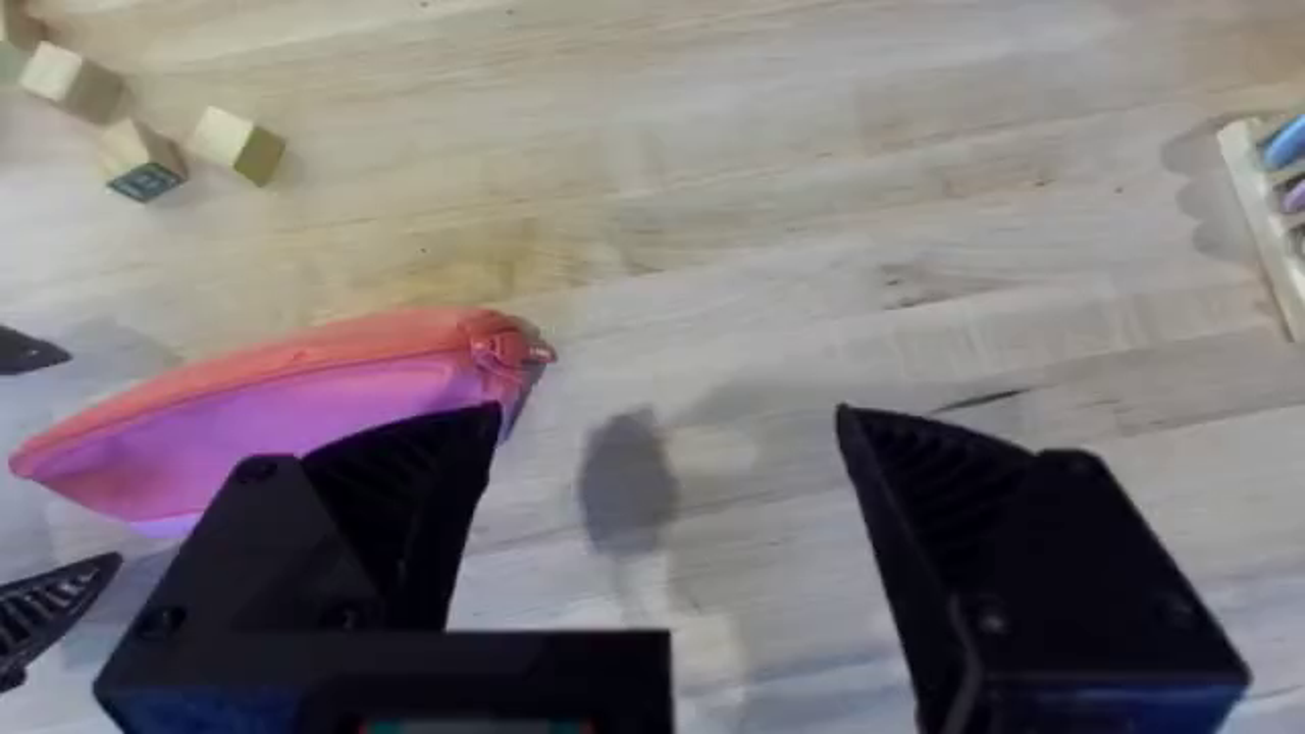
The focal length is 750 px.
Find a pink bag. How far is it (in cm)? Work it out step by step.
Pixel: (137, 457)
Opposite edges: (58, 492), (527, 334)
Size in the image = √((527 − 58)² + (492 − 334)²) = 495 px
Real size ≈ 23.2 cm
Distance from the camera = focal length × real size ÷ size in the image = 750 × 23.2 ÷ 495 = 35.2 cm
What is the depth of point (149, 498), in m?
0.357
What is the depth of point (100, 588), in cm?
32.8
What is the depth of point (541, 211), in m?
0.431
